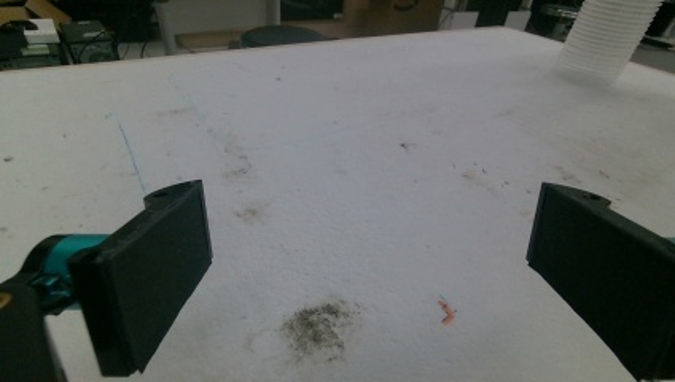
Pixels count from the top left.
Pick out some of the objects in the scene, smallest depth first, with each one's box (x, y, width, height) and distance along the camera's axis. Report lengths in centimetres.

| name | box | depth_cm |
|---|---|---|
| stack of white cups | [557, 0, 105, 84] | 37.7 |
| black electronic device | [0, 37, 67, 35] | 109.6 |
| black chair | [240, 25, 88, 23] | 121.1 |
| black electronic device | [60, 21, 59, 43] | 126.1 |

